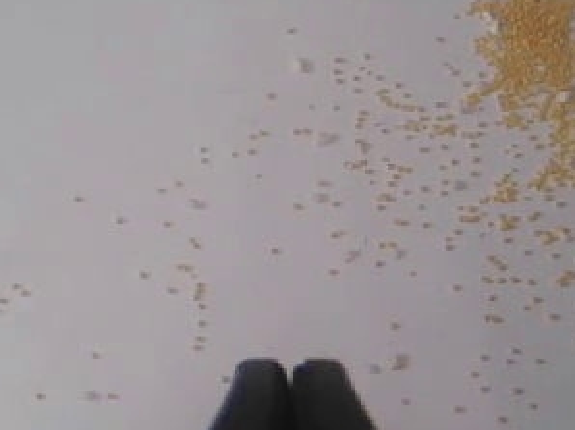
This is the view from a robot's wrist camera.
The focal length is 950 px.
In this image, the depth of the point at (357, 62) is roughly 260mm.
The distance from the camera to the point at (404, 93) comes out to 259mm.
The point at (502, 43) appears at a camera distance of 260mm.
The estimated depth of the point at (529, 188) from the camera is 255mm.
